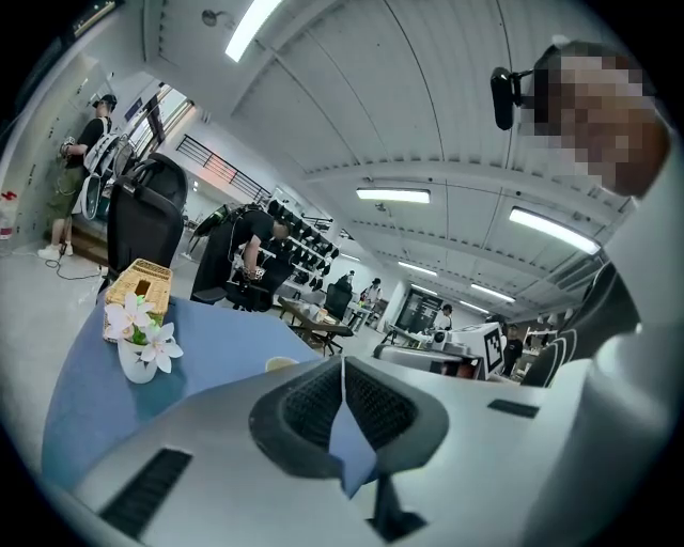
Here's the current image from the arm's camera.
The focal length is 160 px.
[request] Estimate the camera's range to point (347, 302). Reply in plain English.
[reply] The camera is 2.75m from point (347, 302).
[request] dist point (347, 302) to point (196, 203)? Reply in plain English.
[reply] About 7.00m.
[request] Is the distance from the camera to point (196, 203) greater than the distance to point (281, 328)? Reply YES or NO.
[reply] YES
[request] Camera-to-point (448, 224) range? Reply in plain English.
[reply] 2.59m.
[request] Under 3m from the camera, point (356, 228)? Reply YES or NO.
[reply] NO
[request] From this vantage point, how far off is point (437, 264)? Reply in plain English.
[reply] It's roughly 4.28m from the lens.
[request] If I'm looking through this camera, how far away is point (278, 144)? Reply in plain English.
[reply] Looks like 2.46m.
